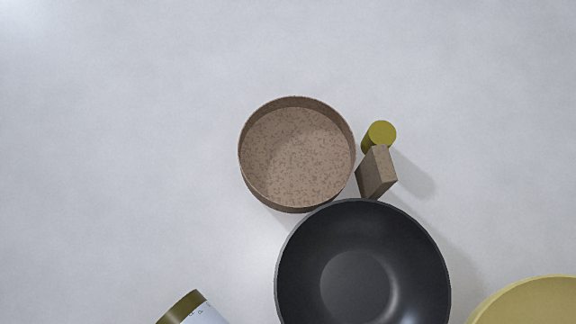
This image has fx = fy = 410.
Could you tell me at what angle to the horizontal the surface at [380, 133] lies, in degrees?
0
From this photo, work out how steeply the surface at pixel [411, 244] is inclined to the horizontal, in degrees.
49
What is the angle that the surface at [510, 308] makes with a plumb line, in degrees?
51
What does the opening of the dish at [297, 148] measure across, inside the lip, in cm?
12.4
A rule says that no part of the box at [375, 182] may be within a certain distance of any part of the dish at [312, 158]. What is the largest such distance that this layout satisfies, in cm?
0.5
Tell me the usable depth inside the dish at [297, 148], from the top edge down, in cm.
2.5
